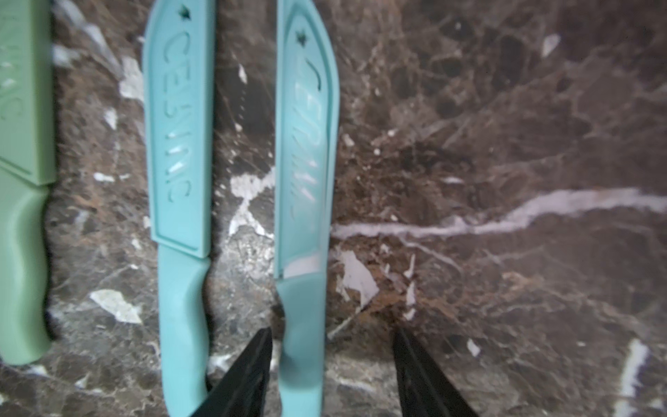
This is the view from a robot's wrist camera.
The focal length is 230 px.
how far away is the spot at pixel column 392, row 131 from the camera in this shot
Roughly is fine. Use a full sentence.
The estimated depth of the spot at pixel column 392, row 131 from the camera is 8cm.
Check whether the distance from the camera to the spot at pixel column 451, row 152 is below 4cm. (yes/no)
no
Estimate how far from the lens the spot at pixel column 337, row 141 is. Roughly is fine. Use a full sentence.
The estimated depth of the spot at pixel column 337, row 141 from the camera is 8cm.
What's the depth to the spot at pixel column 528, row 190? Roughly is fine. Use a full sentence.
The spot at pixel column 528, row 190 has a depth from the camera of 8cm.
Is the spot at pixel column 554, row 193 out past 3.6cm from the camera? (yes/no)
yes
